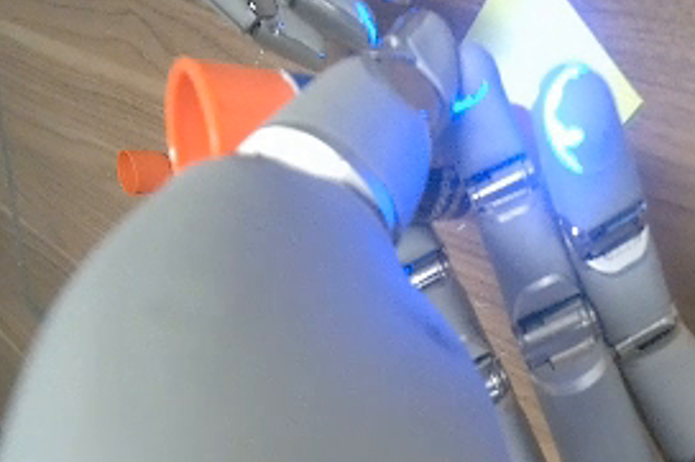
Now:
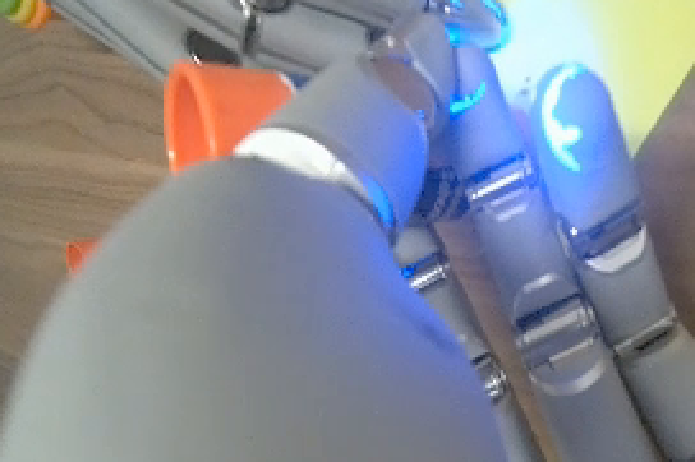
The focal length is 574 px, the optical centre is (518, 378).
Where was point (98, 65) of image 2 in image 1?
[171, 6]
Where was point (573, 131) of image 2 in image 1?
moved
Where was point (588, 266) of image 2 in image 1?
moved
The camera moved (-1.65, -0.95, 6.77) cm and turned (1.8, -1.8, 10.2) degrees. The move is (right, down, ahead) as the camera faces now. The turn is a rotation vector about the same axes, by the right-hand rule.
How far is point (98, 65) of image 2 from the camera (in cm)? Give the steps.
Match in image 1: (171, 6)
Lens distortion: small, but non-square pixels can throw off triangulation
Depth by eye ≈ 30.4 cm
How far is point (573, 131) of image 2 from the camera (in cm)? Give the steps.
Match in image 1: it moved, so can't triangulate
Depth by eye ≈ 10.1 cm
